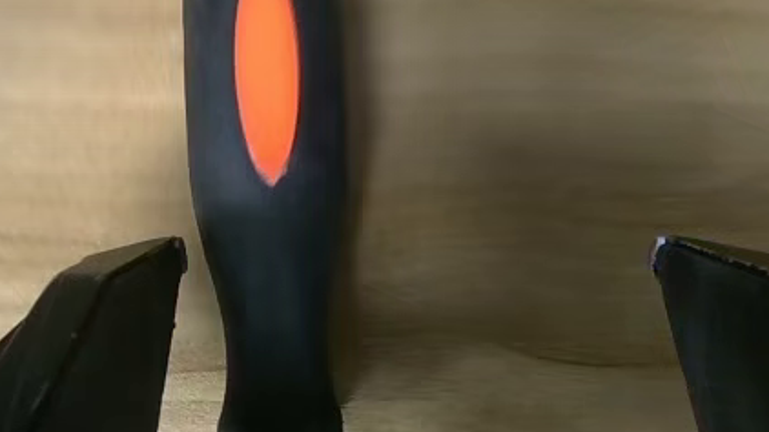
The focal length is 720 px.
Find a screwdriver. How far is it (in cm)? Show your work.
Location: (263, 19)
Edges: (196, 217), (344, 212)
Size in pixels = √((344 - 196)² + (217 - 212)²) = 148 px
Actual size ≈ 2.2 cm
Depth = focal length · actual size / size in pixels = 720 · 2.2 / 148 = 10.7 cm
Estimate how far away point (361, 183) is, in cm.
12.3
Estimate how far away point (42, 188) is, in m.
0.121
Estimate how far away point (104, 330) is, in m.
0.074
